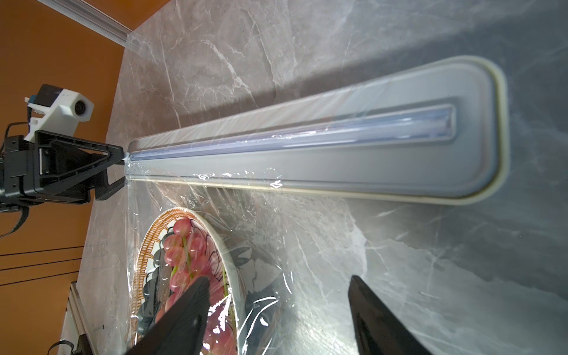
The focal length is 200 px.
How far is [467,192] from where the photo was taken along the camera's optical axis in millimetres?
71

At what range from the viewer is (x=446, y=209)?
119 mm

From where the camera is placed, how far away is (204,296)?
0.297 ft

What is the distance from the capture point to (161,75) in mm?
401

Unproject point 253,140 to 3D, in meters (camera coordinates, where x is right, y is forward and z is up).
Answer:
(-0.016, 0.133, 0.021)

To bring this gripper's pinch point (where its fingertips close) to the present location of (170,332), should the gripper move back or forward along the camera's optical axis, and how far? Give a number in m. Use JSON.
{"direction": "back", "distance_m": 0.031}

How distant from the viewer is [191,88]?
12.64 inches

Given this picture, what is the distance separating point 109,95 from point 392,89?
0.799 metres

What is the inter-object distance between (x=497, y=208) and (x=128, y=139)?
0.596 m

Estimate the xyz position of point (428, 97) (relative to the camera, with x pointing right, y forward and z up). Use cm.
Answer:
(6.0, 7.9, 2.8)

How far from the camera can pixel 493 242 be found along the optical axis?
0.106 meters

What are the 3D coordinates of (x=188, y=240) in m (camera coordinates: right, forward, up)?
(-0.095, 0.214, -0.067)

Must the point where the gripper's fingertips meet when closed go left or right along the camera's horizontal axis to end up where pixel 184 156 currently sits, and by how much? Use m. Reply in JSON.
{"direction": "left", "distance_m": 0.086}

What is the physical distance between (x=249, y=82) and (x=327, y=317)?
23.3 centimetres

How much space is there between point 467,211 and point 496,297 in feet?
0.135

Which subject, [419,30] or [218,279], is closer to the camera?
[419,30]

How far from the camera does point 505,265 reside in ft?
0.337

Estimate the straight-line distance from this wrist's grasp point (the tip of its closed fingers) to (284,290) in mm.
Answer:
92

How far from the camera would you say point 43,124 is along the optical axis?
24.8 cm

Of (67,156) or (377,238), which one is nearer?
(377,238)

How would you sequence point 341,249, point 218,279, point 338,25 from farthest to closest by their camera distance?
1. point 218,279
2. point 338,25
3. point 341,249

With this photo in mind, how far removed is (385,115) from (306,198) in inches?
3.96

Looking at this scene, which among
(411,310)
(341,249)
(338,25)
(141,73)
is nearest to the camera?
(411,310)

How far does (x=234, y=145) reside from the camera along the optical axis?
0.143 meters

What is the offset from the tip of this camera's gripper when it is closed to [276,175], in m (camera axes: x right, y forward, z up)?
(-0.001, 0.028, 0.049)

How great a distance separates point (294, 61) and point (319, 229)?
0.155 meters
